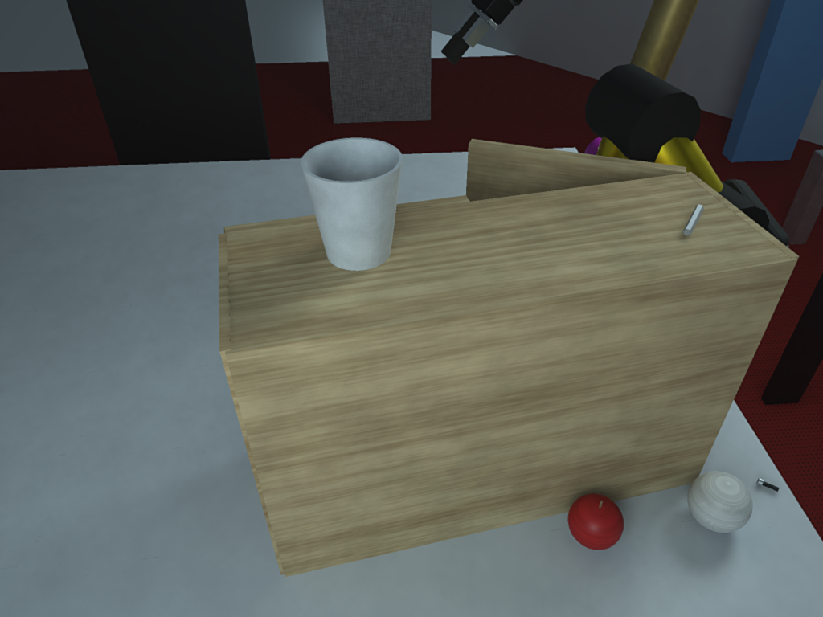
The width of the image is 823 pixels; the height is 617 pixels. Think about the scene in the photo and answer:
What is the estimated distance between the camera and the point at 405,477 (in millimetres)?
627

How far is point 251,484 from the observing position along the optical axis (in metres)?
0.78

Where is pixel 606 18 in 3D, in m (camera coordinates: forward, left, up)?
(4.258, -1.314, 1.954)

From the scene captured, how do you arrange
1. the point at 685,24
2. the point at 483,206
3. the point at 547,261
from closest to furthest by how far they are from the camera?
the point at 547,261 → the point at 483,206 → the point at 685,24

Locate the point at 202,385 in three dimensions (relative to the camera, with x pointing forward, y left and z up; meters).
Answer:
(0.912, 0.301, -0.111)

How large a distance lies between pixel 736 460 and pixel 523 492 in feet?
1.01

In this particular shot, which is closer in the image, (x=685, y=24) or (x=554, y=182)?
(x=554, y=182)

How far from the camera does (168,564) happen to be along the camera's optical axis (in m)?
0.70

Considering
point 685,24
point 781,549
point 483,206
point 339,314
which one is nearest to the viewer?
point 339,314

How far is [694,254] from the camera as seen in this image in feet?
1.88

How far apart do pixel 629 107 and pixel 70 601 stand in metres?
0.83

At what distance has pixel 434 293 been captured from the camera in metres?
0.53

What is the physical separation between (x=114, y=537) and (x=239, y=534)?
0.471ft

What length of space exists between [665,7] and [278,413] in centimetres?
82.4

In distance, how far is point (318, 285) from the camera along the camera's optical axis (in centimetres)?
54.2

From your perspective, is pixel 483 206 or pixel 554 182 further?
pixel 554 182

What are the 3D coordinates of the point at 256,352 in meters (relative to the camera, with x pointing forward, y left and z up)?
(0.483, 0.118, -0.033)

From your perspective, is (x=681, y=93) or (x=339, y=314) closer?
(x=339, y=314)

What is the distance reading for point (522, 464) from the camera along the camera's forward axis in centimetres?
66.2

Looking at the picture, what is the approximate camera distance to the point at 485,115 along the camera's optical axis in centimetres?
401.7

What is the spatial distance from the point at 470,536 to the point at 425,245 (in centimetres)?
35.0

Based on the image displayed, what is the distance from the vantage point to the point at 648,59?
97.6 centimetres

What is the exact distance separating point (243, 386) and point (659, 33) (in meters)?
0.83
